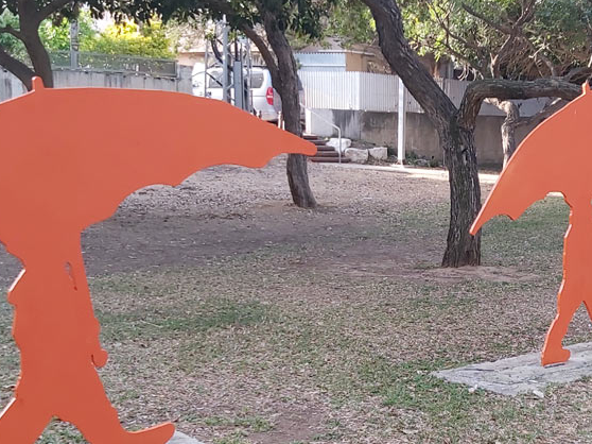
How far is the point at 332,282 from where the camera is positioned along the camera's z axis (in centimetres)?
1066

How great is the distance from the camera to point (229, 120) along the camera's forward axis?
5.17 m

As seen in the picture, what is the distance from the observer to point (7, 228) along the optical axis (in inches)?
186

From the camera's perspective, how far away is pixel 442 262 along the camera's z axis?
11616 millimetres

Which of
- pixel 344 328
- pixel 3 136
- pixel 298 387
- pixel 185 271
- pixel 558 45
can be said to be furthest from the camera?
pixel 558 45

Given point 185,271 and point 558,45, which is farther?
point 558,45

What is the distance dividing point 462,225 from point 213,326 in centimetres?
386

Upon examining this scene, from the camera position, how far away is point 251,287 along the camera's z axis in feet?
34.1

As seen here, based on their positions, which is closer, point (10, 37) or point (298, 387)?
point (298, 387)

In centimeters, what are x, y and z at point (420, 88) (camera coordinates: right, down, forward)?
(138, -147, 1149)

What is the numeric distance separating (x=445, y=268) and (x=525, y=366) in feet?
14.7

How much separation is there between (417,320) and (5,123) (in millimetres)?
4736

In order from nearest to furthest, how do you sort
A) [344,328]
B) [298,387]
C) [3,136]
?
[3,136]
[298,387]
[344,328]

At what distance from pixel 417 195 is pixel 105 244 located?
8.61 meters

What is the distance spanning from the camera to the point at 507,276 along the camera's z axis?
427 inches

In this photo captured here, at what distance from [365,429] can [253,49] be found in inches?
1205

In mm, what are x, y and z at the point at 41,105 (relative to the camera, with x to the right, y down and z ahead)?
(-1090, -500, 4759)

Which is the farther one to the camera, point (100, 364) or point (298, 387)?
point (298, 387)

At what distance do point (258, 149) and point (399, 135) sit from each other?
25.0m

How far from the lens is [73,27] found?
24448mm

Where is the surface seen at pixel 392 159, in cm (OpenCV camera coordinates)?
(285, -183, 3068)

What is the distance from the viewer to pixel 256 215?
16.8 m

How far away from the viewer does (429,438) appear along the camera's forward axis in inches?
217
